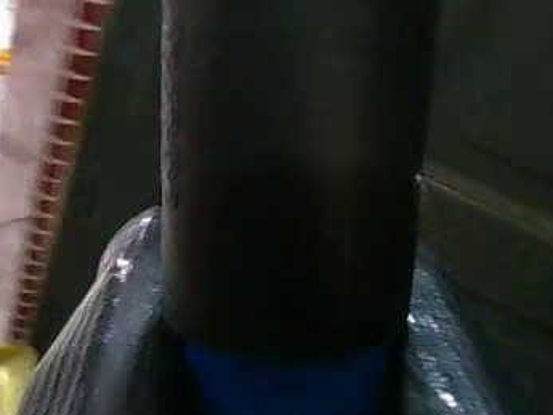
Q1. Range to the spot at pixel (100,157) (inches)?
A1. 18.0 in

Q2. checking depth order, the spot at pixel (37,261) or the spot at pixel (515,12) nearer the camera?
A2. The spot at pixel (515,12)

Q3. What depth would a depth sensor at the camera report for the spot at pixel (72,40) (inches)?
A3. 15.5 in

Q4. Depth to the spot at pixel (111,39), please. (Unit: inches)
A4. 15.4 in

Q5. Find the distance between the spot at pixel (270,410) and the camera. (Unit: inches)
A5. 2.4 in

